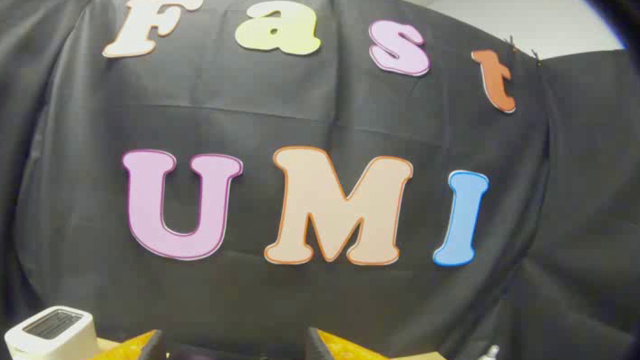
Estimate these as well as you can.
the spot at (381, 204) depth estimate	736 mm
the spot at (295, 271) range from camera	677 mm
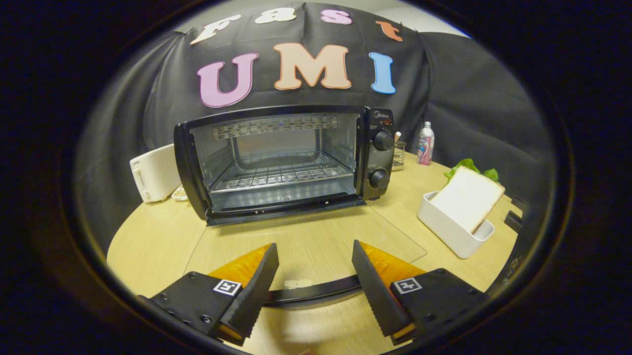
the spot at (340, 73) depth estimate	578 mm
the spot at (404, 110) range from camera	740 mm
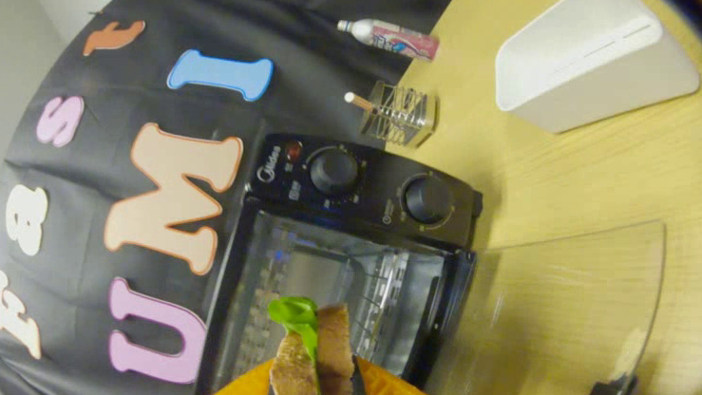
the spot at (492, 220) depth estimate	248 mm
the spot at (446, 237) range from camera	215 mm
